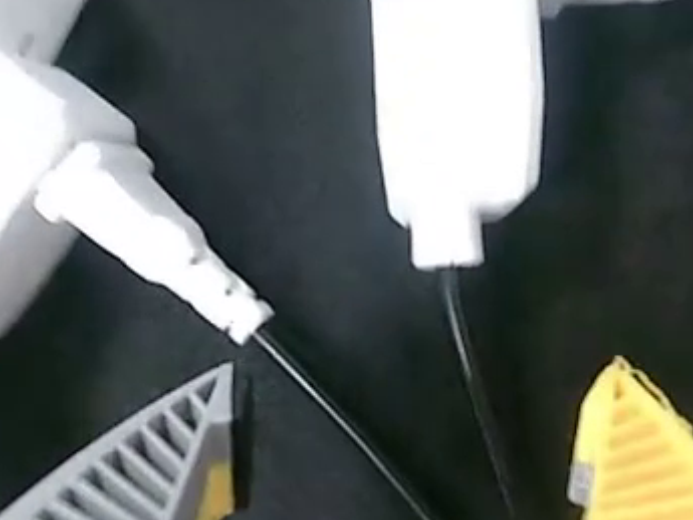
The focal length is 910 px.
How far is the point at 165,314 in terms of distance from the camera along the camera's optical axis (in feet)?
0.510

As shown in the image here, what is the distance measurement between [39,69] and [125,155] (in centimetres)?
1.9

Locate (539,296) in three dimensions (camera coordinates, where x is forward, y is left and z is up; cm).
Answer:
(14.1, -2.9, -0.5)

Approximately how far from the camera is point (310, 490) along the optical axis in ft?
0.481

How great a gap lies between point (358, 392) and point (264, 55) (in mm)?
59

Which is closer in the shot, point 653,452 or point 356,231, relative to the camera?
point 653,452

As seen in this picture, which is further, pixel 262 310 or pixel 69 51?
pixel 69 51

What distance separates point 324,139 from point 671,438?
0.072 metres

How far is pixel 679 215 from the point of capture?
0.137m

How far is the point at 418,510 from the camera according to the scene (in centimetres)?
14.1

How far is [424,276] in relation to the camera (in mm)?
145

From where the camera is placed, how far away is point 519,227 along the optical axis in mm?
142

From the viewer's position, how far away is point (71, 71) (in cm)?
16.4

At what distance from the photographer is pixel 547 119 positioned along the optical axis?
0.468ft

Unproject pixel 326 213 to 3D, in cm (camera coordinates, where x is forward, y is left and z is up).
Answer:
(15.0, 0.3, 0.8)

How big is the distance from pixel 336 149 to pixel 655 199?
0.163 ft

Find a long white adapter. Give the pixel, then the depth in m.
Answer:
(452, 41), 0.115 m

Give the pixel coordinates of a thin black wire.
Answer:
[396, 484]
